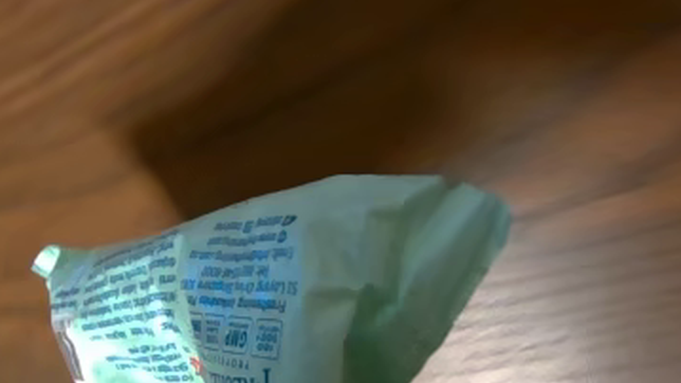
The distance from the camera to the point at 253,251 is 3 inches.
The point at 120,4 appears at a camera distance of 6 inches.
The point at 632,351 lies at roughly 6 inches from the camera.
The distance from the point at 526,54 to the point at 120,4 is 4 inches.
